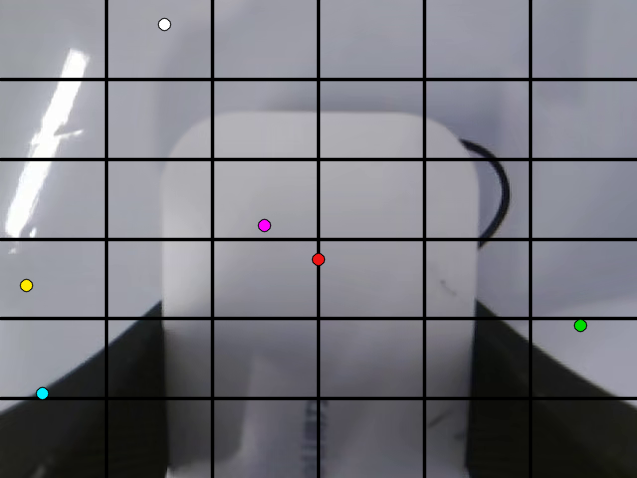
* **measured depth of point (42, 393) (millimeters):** 77
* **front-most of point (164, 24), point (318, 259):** point (318, 259)
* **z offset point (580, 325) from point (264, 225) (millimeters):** 37
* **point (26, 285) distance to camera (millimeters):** 141
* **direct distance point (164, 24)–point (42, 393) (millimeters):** 88
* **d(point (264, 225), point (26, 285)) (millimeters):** 88
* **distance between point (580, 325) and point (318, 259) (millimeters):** 82
